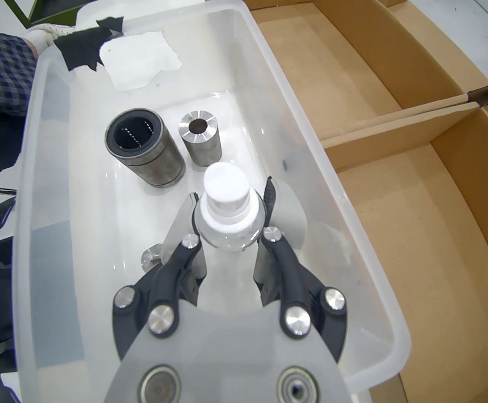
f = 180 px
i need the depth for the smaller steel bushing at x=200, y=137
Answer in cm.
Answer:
It's 17.2 cm away.
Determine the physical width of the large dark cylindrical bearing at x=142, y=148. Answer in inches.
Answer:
Around 2.0 in across.
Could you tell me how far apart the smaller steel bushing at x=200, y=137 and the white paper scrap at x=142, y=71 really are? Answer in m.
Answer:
About 0.113 m.
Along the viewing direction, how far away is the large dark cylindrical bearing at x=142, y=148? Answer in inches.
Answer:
Roughly 5.8 in.
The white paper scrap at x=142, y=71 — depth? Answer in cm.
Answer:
Approximately 19.7 cm.
